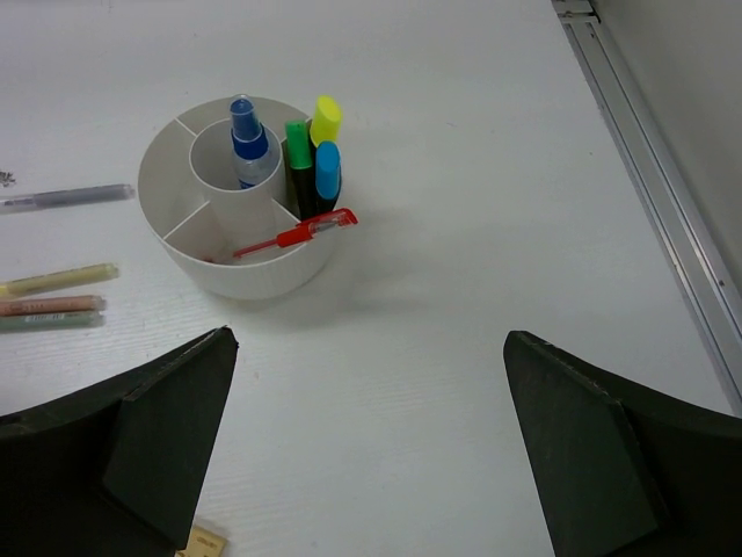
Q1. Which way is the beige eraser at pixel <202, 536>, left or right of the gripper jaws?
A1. Left

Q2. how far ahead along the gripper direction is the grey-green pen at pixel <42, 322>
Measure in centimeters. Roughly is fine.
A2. 13 centimeters

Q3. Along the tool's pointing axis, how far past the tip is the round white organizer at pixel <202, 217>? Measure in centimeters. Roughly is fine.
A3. 16 centimeters

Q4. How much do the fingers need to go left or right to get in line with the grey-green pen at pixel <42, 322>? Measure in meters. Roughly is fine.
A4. 0.26 meters to the left

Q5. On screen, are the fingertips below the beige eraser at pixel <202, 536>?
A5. No

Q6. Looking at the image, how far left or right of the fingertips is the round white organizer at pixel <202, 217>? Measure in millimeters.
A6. 118 millimeters to the left

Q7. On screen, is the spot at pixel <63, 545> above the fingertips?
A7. No

